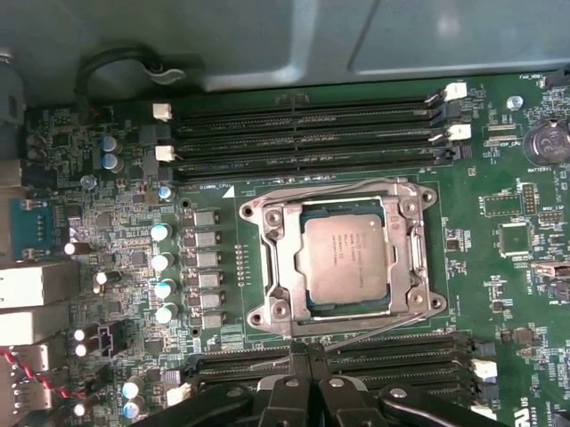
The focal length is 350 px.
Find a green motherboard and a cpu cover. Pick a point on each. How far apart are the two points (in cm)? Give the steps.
Green motherboard: pixel (499, 294), depth ≈ 18.4 cm
Cpu cover: pixel (405, 258), depth ≈ 17.6 cm
Gap in the image plane ≈ 5.6 cm
Depth gap = 18.4 − 17.6 = 0.8 cm
Distance = √(gap in the image plane² + depth gap²) = √(5.6² + 0.8²) = 5.7 cm
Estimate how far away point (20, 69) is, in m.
0.146
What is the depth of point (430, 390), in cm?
17.7
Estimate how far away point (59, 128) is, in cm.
18.3
